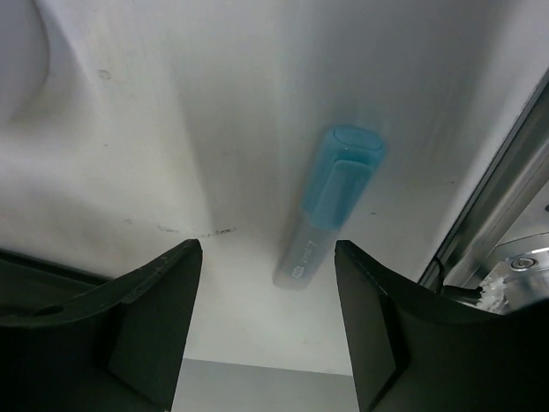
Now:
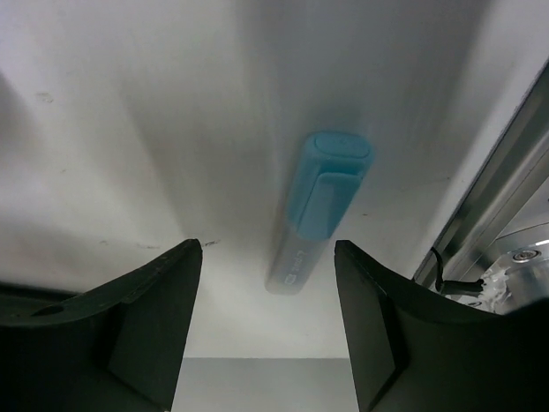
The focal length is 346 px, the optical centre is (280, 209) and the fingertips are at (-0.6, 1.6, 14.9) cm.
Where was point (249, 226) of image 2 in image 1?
[264, 215]
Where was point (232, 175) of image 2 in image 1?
[256, 161]
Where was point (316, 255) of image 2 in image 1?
[325, 247]
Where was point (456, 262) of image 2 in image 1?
[458, 271]
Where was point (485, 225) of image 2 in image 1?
[485, 234]
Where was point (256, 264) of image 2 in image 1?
[266, 256]
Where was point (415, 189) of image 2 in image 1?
[422, 192]
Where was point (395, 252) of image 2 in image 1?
[400, 256]
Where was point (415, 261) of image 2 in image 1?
[418, 268]
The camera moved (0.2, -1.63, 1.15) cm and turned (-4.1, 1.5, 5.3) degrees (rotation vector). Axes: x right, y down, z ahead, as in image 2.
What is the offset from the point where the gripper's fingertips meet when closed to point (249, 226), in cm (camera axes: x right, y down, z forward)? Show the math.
Match in image 1: (264, 215)
Lens distortion: small
Without the rotation = (264, 215) rotated by (4.1, -1.5, -5.3) degrees = (254, 192)
Shift in y = 192 - 226 = -34 px
Pixels from centre = 192 - 209 = -17 px
Depth = (focal length * move down - pixels from centre * move ahead) / shift = (346 * (-1.63) - (-17) * 1.15) / (-34) = (-563.98 - (-19.55)) / (-34) = -544.43 / (-34) = 16.0 cm
Right of the camera = (x - centre x) * depth / focal length = (249 - 280) * 16.0 / 346 = -1.4 cm
Down from the camera = (y - centre y) * depth / focal length = (226 - 209) * 16.0 / 346 = 0.8 cm
From the fingertips = (right, down, depth) - fingertips = (-1.4, 0.8, 16.0) - (-0.6, 1.6, 14.9) = (-0.8, -0.8, 1.1) cm
Between the fingers? maybe
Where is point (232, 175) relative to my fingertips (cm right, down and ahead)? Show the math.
Match in image 1: (256, 161)
Lens distortion: small
Without the rotation = (256, 161) rotated by (4.1, -1.5, -5.3) degrees = (241, 138)
Shift in y = 138 - 175 = -37 px
Pixels from centre = 138 - 209 = -71 px
Depth = (focal length * move down - pixels from centre * move ahead) / shift = (346 * (-1.63) - (-71) * 1.15) / (-37) = (-563.98 - (-81.65)) / (-37) = -482.33 / (-37) = 13.0 cm
Right of the camera = (x - centre x) * depth / focal length = (232 - 280) * 13.0 / 346 = -1.8 cm
Down from the camera = (y - centre y) * depth / focal length = (175 - 209) * 13.0 / 346 = -1.3 cm
From the fingertips = (right, down, depth) - fingertips = (-1.8, -1.3, 13.0) - (-0.6, 1.6, 14.9) = (-1.2, -2.9, -1.9) cm
Between the fingers? no
